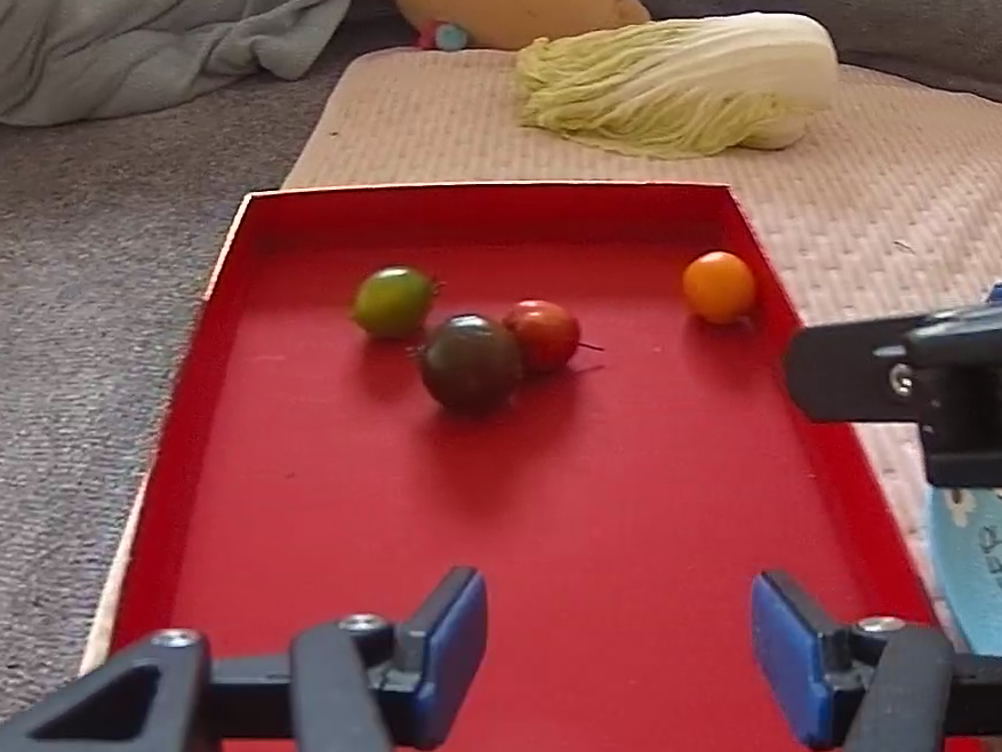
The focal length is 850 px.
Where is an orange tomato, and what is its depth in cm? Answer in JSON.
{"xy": [718, 285], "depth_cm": 36.8}
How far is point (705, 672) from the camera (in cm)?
25.4
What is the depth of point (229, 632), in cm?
24.4
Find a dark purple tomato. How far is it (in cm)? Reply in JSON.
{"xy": [472, 362], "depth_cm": 31.1}
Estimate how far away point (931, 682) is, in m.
0.086
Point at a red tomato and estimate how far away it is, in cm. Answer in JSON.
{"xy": [544, 334], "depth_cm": 33.2}
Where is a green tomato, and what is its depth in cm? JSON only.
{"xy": [392, 302], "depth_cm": 34.2}
